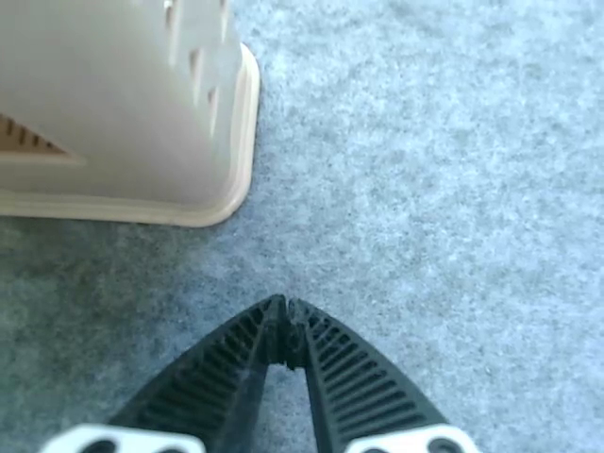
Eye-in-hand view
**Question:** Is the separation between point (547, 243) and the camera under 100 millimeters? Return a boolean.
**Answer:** false

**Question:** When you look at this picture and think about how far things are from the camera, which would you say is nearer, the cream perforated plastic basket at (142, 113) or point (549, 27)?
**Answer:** cream perforated plastic basket at (142, 113)

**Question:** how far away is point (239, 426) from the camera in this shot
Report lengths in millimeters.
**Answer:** 79

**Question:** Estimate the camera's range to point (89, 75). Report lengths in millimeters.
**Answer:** 65

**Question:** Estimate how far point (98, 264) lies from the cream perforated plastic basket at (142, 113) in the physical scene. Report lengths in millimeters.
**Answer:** 86

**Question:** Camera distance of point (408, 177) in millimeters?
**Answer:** 153

